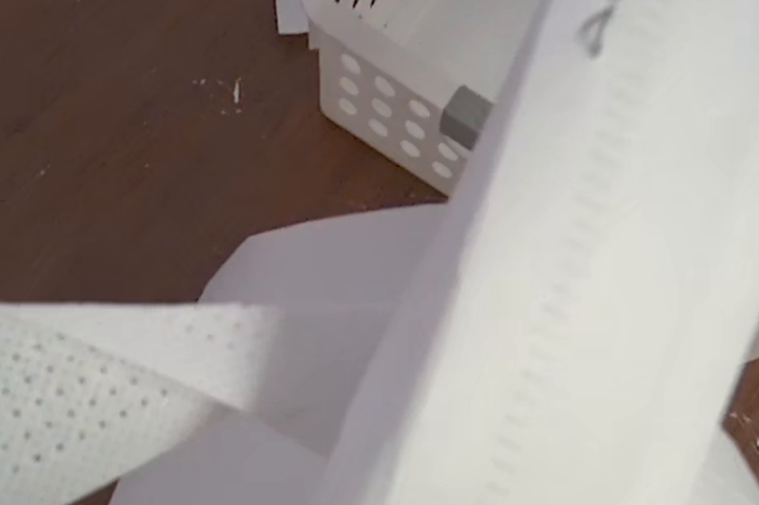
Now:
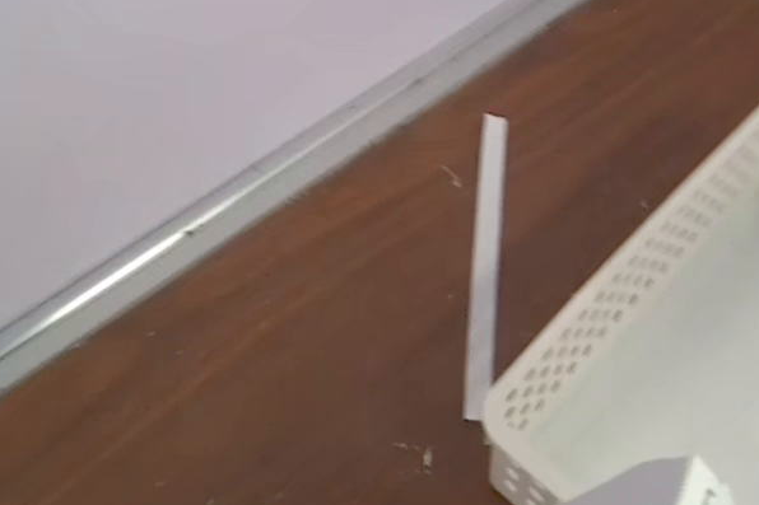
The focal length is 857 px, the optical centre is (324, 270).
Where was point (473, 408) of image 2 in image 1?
[290, 14]
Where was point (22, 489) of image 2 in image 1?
out of view
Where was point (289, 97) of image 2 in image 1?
out of view
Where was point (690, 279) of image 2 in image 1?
out of view
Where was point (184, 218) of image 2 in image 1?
out of view
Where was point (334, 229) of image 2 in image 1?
out of view
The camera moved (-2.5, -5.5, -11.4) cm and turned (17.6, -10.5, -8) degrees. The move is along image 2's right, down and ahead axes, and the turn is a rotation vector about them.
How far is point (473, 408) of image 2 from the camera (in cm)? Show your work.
Match in image 1: (290, 14)
Lens distortion: small, but non-square pixels can throw off triangulation
Depth ≈ 48.5 cm
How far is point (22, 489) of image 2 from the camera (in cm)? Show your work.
Match in image 1: out of view, so can't triangulate
Depth ≈ 47.9 cm
